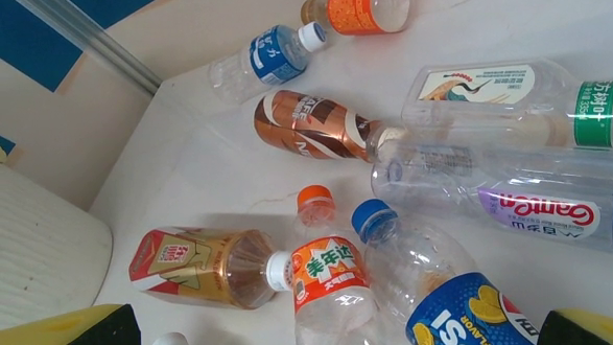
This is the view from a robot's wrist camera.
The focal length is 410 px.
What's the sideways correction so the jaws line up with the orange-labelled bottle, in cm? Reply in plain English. The off-center distance of the orange-labelled bottle from the gripper centerline is 0.4 centimeters to the left.
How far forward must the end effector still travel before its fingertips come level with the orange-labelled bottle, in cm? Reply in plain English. In the gripper's forward direction, the gap from the tips to the orange-labelled bottle measures 12.3 centimeters.
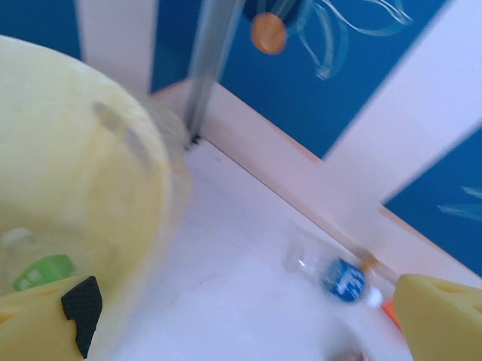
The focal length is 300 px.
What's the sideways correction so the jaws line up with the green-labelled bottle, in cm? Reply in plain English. The off-center distance of the green-labelled bottle from the gripper centerline is 22.3 centimeters to the left.
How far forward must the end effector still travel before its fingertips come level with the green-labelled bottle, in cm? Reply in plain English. In the gripper's forward direction, the gap from the tips to the green-labelled bottle measures 17.9 centimeters.
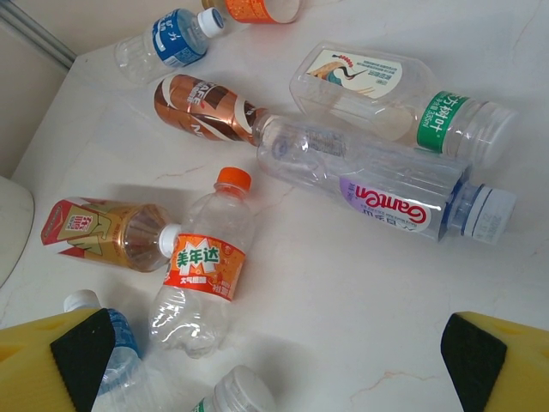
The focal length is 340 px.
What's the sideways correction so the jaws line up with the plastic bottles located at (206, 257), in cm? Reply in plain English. The off-center distance of the plastic bottles located at (206, 257) from the gripper centerline is 5.3 centimeters to the left.
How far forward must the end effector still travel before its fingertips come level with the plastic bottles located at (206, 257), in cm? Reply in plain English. In the gripper's forward direction, the gap from the tips to the plastic bottles located at (206, 257) measures 14.0 centimeters.
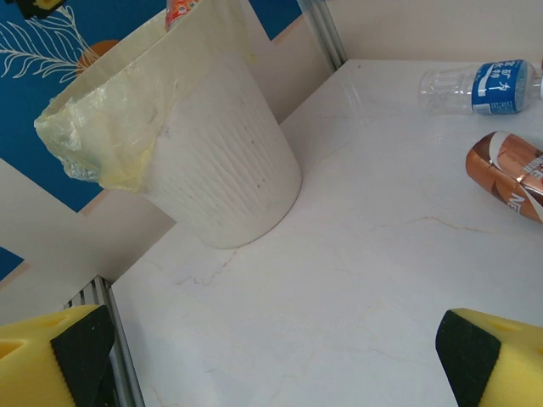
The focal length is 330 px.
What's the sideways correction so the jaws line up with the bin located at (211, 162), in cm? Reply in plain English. The off-center distance of the bin located at (211, 162) from the gripper centerline is 7.6 centimeters to the left.
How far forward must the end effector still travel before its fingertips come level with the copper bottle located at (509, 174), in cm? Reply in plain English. In the gripper's forward direction, the gap from the tips to the copper bottle located at (509, 174) measures 23.0 centimeters.
